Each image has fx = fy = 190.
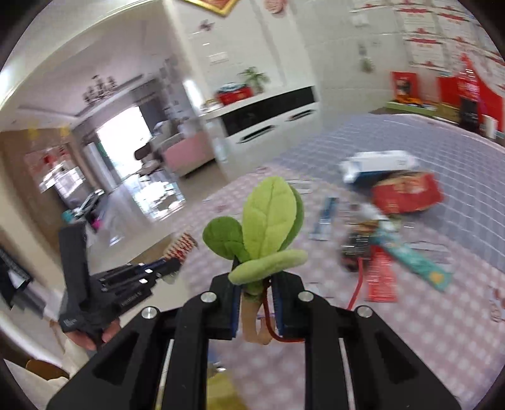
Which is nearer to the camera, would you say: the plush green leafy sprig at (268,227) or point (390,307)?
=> The plush green leafy sprig at (268,227).
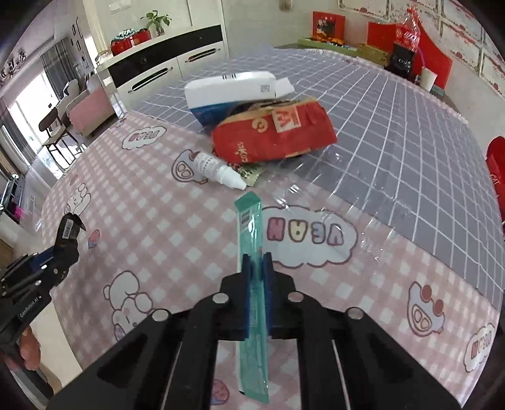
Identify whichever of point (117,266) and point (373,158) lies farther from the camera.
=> Point (373,158).
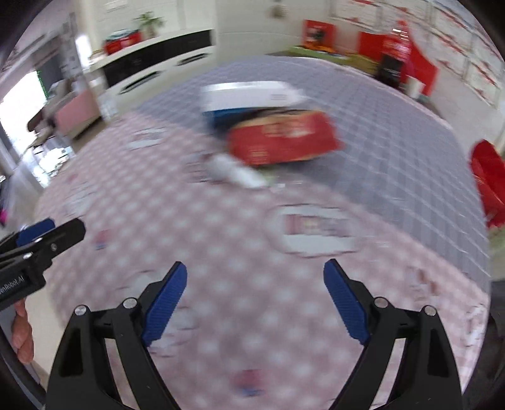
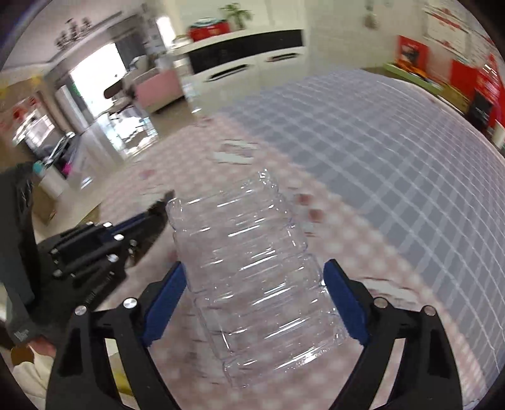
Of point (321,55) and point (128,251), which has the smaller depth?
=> Point (128,251).
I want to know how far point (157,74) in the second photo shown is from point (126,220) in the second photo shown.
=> Approximately 4 feet.
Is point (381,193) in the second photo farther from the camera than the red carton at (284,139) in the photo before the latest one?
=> No.
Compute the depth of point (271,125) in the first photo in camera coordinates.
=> Approximately 4 feet.
